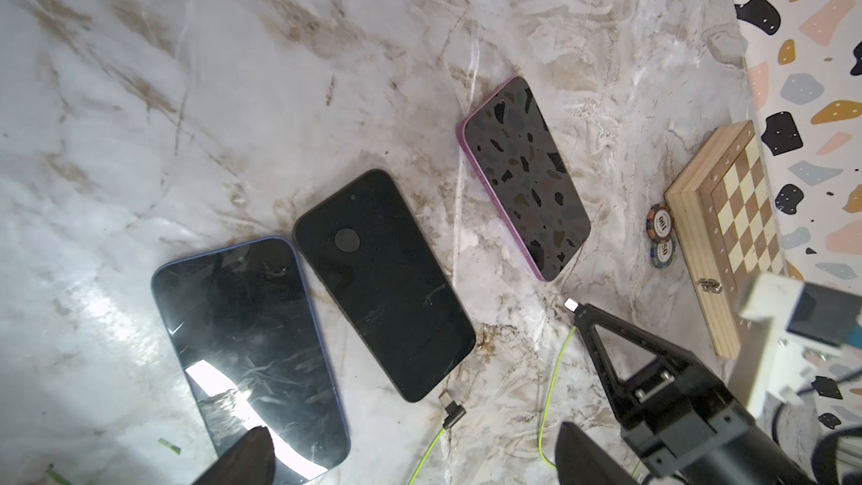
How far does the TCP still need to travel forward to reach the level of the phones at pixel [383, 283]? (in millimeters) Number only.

121

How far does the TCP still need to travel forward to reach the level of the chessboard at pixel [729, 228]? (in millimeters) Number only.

258

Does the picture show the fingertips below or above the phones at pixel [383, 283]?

Below

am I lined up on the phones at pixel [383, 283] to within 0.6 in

No

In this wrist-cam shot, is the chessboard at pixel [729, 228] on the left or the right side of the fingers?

right

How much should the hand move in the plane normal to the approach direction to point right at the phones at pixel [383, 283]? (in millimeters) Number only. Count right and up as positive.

[-21, -22]

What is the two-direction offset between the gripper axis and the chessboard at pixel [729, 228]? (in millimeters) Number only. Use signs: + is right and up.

[335, -40]

